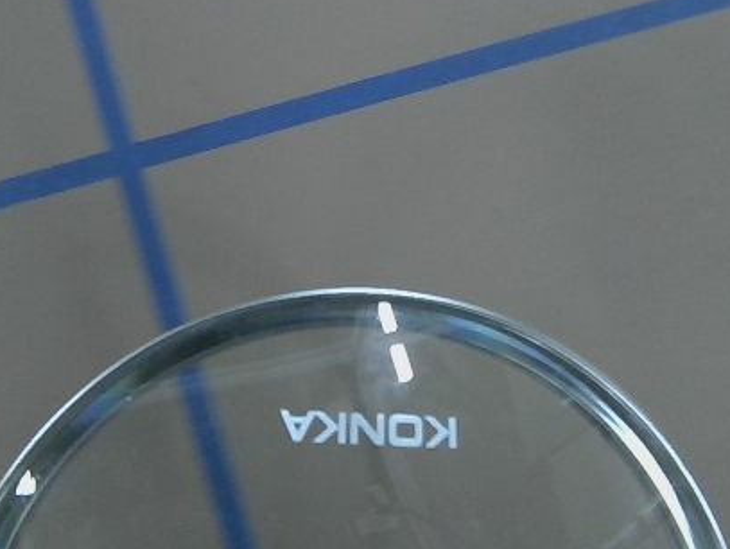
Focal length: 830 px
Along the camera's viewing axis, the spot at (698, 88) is 31.0cm out.
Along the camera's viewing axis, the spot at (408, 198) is 30.2cm out.
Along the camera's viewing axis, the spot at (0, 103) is 29.9cm out.
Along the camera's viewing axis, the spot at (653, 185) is 30.7cm out.
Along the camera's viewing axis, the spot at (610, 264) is 30.3cm out.
